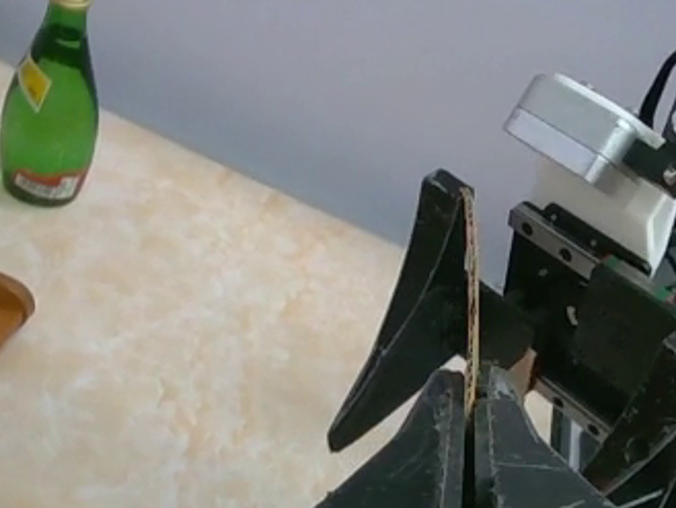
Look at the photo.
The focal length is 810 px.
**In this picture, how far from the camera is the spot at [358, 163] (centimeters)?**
About 86.3 cm

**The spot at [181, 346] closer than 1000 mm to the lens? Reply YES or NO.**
YES

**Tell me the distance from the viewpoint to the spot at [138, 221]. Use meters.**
About 0.728 m

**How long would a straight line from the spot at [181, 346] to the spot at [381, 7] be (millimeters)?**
About 367 mm

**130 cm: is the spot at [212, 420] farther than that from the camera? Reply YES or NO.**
NO

